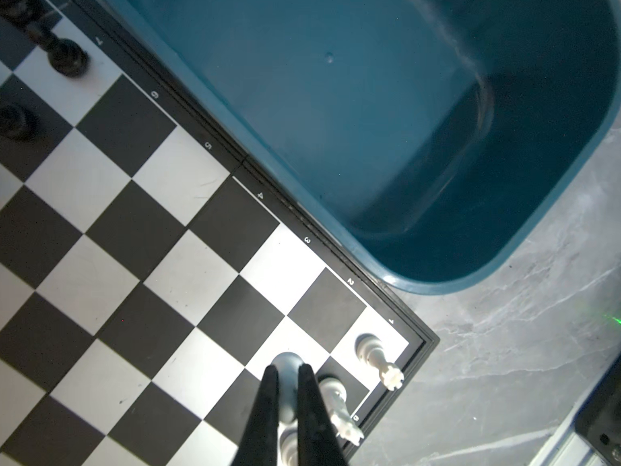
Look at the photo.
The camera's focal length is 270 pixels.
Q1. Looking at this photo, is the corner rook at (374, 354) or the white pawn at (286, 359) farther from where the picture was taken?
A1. The corner rook.

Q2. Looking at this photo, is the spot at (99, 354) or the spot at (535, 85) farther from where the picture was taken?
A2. The spot at (535, 85).

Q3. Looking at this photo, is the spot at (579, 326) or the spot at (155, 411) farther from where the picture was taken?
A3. The spot at (579, 326).

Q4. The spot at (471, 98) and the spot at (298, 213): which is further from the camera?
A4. The spot at (471, 98) sits farther back.

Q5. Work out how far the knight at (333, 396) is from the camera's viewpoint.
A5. Around 15.2 centimeters.

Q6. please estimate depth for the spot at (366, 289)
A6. Roughly 16.5 centimeters from the viewpoint.

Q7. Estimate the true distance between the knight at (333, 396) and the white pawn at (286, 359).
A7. ~5.9 centimeters

